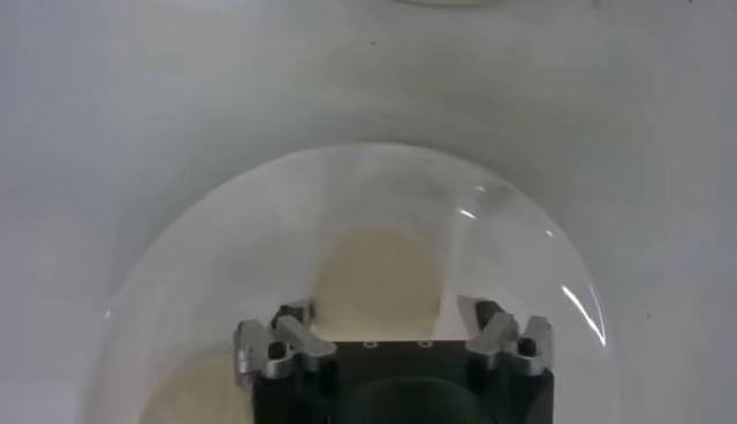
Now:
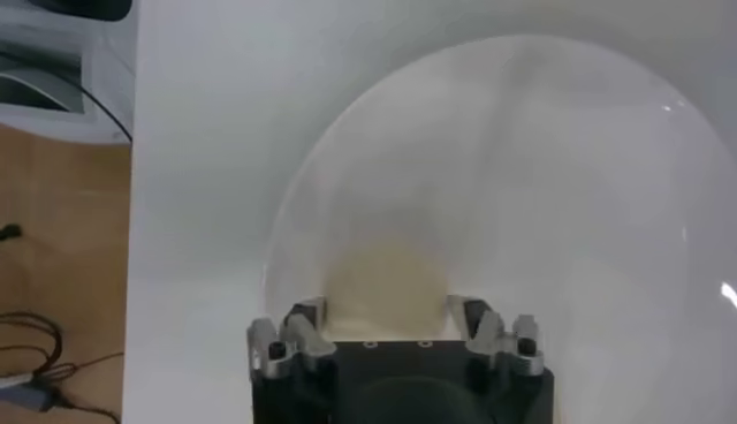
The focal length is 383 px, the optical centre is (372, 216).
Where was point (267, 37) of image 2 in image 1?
[111, 133]
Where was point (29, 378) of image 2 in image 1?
out of view
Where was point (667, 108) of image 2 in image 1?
[516, 214]
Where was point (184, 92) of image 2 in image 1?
[16, 187]
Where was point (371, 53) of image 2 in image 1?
[222, 150]
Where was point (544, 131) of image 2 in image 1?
[399, 232]
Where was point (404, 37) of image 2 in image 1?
[257, 135]
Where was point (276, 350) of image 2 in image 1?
on the gripper
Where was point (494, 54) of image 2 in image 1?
[340, 159]
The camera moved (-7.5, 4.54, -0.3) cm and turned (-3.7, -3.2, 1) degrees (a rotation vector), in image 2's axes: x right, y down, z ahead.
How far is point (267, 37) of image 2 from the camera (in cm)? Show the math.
Same point in image 1: (111, 133)
Lens distortion: small
Without the rotation = (111, 133) rotated by (3.7, 3.2, -1) degrees = (136, 114)
Shift in x = 136 - 267 = -131 px
Pixels from centre = 136 - 372 = -236 px
Depth = (focal length · move right - pixels from centre · move ahead) / shift = (383 · (-7.5) - (-236) · (-0.3)) / (-131) = (-2872.5 - 70.8) / (-131) = -2943.3 / (-131) = 22.5 cm
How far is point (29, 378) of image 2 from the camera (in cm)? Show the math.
Same point in image 1: out of view, so can't triangulate
Depth ≈ 96.1 cm
